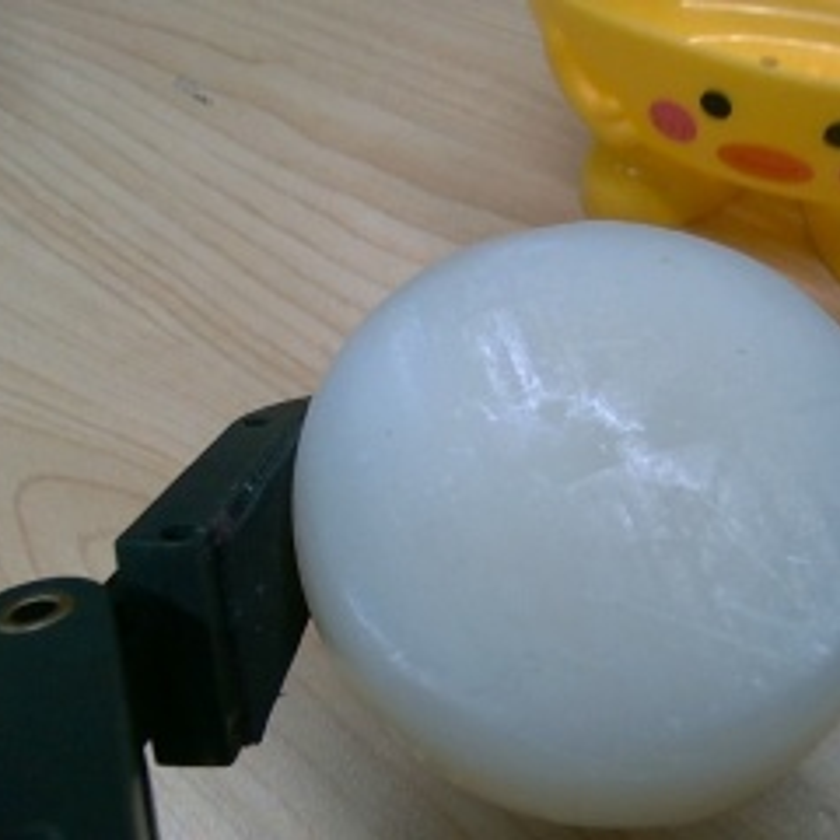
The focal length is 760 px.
What gripper opening do I need for the white ball? Use inches.
2.4
If I'm looking through this camera, how far away is the white ball? Use inches.
2.8
